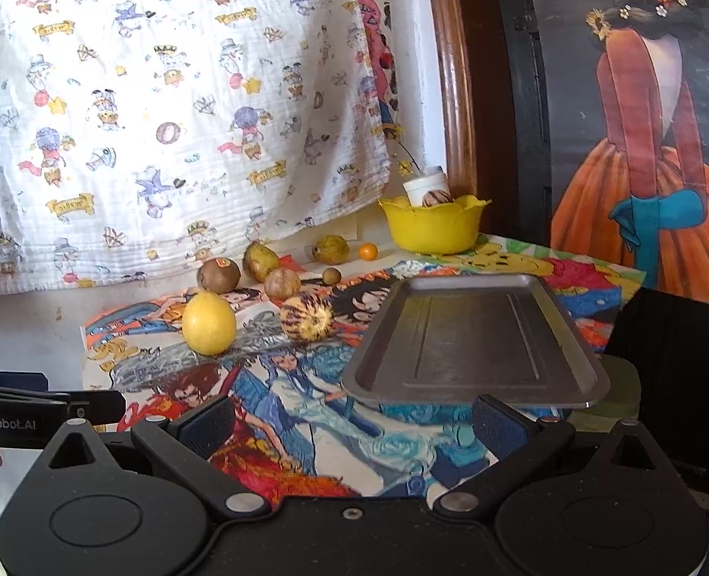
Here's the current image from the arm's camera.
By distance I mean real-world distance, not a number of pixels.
**Determine the distance from pixel 346,552 to pixel 565,75.**
around 100.7 centimeters

**How far from the camera would you say pixel 315,3 is?**
around 51.5 centimeters

**Which of pixel 514,429 and pixel 346,552 is the camera farther from?**
pixel 514,429

**In this image, which is closer: pixel 314,306 or pixel 565,75?**
pixel 314,306

